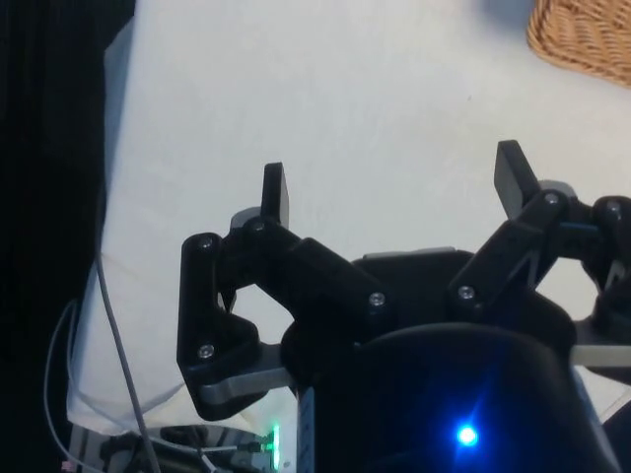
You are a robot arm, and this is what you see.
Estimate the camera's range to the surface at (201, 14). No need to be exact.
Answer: The distance from the camera to the surface at (201, 14) is 492 mm.
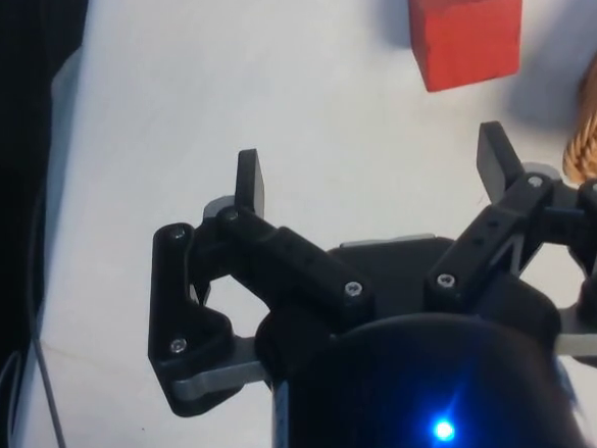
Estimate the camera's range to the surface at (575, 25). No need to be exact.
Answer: The distance from the camera to the surface at (575, 25) is 384 mm.
